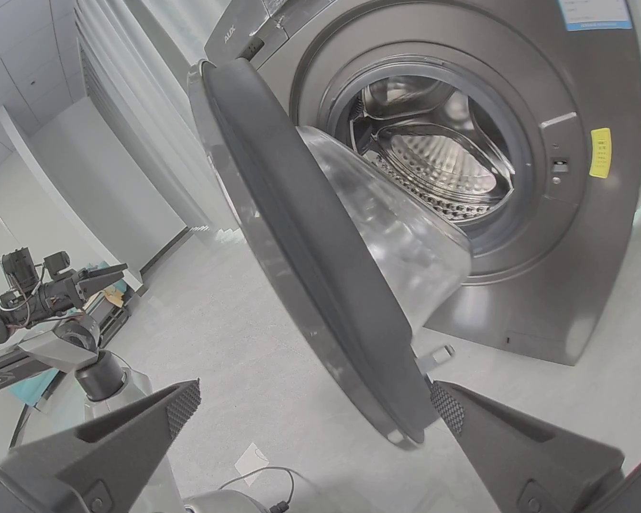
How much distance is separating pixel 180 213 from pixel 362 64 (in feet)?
11.268

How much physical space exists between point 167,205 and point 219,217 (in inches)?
57.96

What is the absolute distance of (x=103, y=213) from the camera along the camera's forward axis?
8.024 feet

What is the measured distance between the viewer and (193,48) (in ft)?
3.070

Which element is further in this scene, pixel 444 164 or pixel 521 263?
pixel 444 164

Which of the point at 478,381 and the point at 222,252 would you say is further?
the point at 222,252

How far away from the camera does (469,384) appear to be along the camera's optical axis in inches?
19.03

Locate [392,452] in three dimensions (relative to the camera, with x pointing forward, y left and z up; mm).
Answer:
(452, -163, -430)

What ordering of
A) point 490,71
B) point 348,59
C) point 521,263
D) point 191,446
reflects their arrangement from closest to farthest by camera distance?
point 490,71 < point 348,59 < point 521,263 < point 191,446

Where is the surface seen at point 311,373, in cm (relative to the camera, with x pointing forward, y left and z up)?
(73.0, 2.7, -36.1)

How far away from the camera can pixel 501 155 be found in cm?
46.6

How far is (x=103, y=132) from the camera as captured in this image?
94.29 inches

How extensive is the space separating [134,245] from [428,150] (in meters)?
3.396

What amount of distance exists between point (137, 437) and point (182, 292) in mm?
2024

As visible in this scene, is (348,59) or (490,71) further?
(348,59)

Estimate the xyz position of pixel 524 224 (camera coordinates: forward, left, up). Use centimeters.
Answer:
(27.4, -26.9, 4.2)

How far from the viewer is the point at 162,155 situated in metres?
1.865

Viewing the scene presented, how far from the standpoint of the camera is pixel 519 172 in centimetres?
23.9

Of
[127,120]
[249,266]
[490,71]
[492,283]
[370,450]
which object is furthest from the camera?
[127,120]

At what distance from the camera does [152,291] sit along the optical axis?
2.264 metres

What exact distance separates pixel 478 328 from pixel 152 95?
2036 mm

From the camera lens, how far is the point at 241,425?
0.677 m

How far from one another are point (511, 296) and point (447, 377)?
27.4 cm
